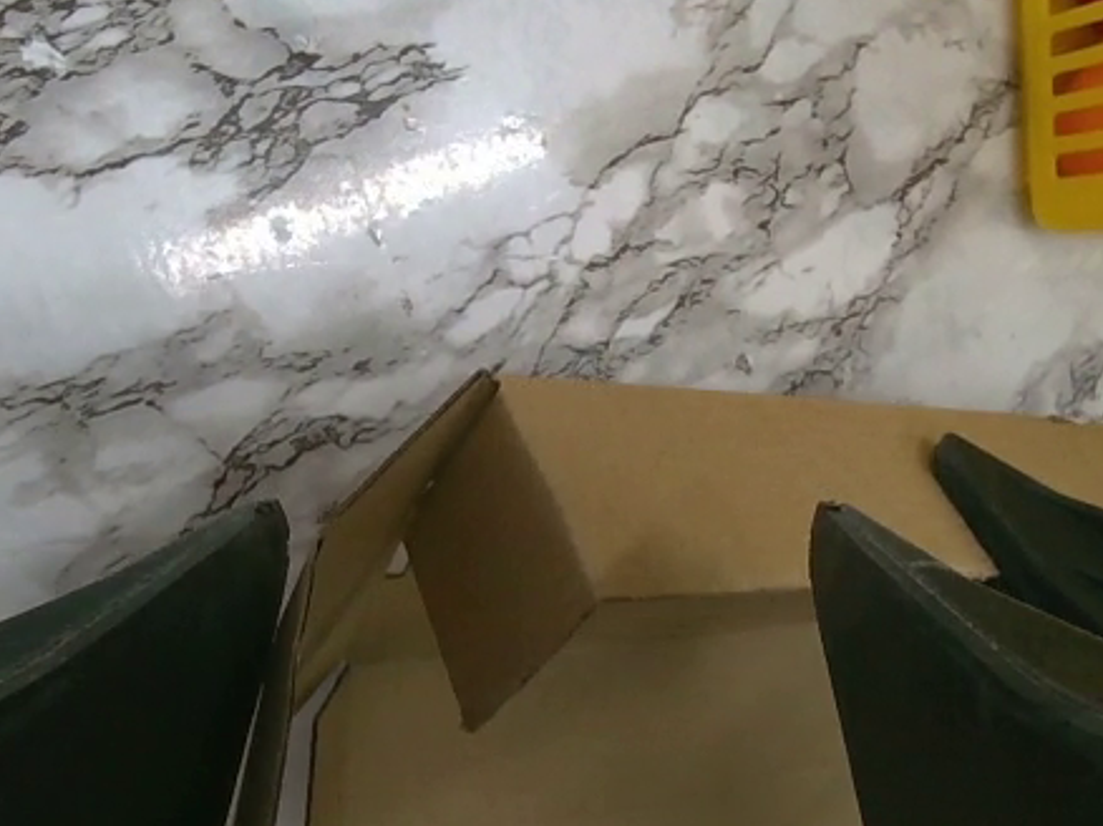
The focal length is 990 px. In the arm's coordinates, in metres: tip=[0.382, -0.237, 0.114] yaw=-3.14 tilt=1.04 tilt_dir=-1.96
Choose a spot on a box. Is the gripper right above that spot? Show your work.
Box: at (582, 786)
Going straight down, the gripper lands at: (405, 509)
Gap right in the picture ≈ 0.068 m
Gap up in the picture ≈ -0.078 m
Picture right, in the arm's axes = (cos(yaw), sin(yaw)) = (cos(-3.14), sin(-3.14)) = (-1.000, -0.002)
Picture up, in the arm's axes = (-sin(yaw), cos(yaw)) = (0.002, -1.000)
Move = gap right · picture right + gap up · picture up = 0.068 · (-1.000, -0.002) + (-0.078) · (0.002, -1.000) = (-0.068, 0.078) m
Target = tip + move = (0.382, -0.237) + (-0.068, 0.078) = (0.314, -0.159) m
Distance to move = √((-0.068)² + 0.078²) = 0.103 m
Lined up (within 0.02 m)? 0.103 ≥ 0.02, so no
